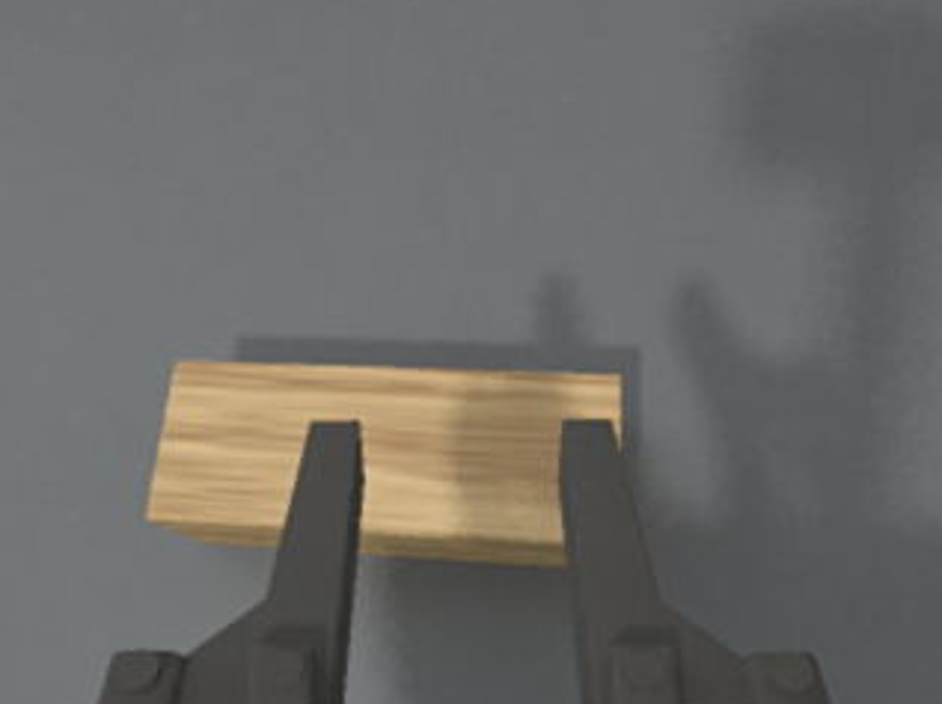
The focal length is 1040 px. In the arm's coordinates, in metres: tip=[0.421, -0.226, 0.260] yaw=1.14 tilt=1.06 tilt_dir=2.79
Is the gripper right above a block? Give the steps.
Block: at (420, 452)
Spot straight below the gripper: (542, 583)
Offset right in the picture ≈ -0.028 m
Offset up in the picture ≈ 0.028 m
Picture right, in the arm's axes = (cos(yaw), sin(yaw)) = (cos(1.14), sin(1.14)) = (0.418, 0.909)
Picture up, in the arm's axes = (-sin(yaw), cos(yaw)) = (-0.909, 0.418)
Move = offset right × picture right + offset up × picture up = -0.028 × (0.418, 0.909) + 0.028 × (-0.909, 0.418) = (-0.037, -0.014) m
Goal = tip + move = (0.421, -0.226) + (-0.037, -0.014) = (0.384, -0.240) m
Length of the move = √((-0.037)² + (-0.014)²) = 0.040 m
Lined up (within 0.02 m)? 0.040 ≥ 0.02, so no
